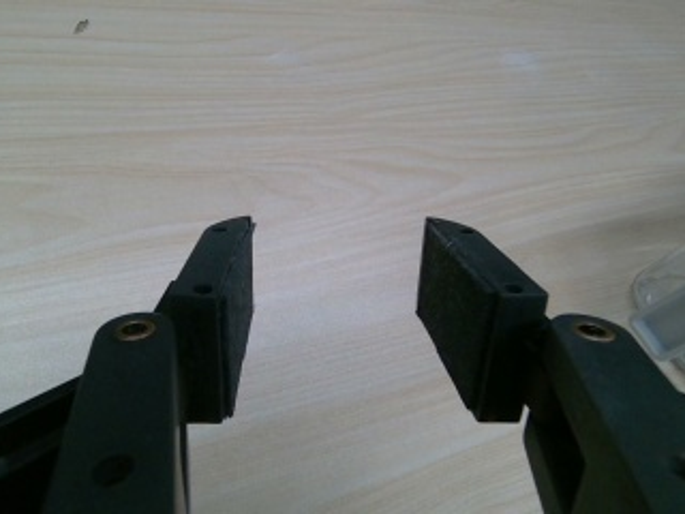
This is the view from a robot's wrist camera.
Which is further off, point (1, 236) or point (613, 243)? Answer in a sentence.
Point (613, 243) is farther.
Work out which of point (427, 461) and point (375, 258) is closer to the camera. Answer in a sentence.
Point (427, 461) is nearer.
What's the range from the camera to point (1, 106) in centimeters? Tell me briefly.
Roughly 21.0 centimeters from the viewpoint.
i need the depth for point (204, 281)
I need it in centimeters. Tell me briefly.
Somewhere near 8.2 centimeters.
